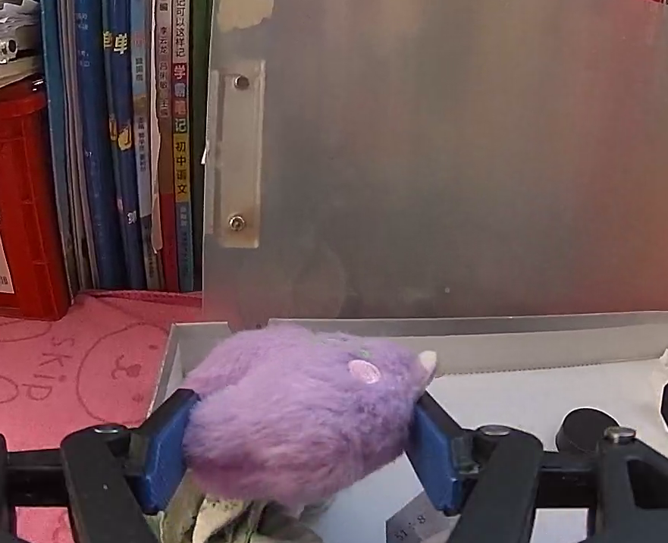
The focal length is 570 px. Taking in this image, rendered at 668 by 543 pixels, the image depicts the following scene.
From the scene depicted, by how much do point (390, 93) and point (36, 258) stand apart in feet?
0.740

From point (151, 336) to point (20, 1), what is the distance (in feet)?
0.667

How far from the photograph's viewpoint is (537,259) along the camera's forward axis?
320 millimetres

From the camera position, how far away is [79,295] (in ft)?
1.118

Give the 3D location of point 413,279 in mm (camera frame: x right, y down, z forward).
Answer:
(45, 4, 319)

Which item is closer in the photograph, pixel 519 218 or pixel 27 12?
pixel 27 12

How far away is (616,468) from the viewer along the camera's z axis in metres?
0.084

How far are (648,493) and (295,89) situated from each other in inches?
10.18

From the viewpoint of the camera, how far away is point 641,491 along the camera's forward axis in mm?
84

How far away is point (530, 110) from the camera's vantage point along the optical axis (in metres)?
0.299

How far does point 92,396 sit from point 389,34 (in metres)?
0.246

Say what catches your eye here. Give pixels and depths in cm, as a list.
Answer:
- fluffy purple plush toy (304, 401): 13.1 cm
- open silver box (531, 325): 29.2 cm

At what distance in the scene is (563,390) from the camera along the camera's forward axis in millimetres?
285

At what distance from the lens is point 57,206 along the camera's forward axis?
306mm

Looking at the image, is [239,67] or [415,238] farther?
[415,238]

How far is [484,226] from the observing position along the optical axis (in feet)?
1.033

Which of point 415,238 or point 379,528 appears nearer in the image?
point 379,528

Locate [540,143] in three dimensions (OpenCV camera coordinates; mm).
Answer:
(118, -72, 303)
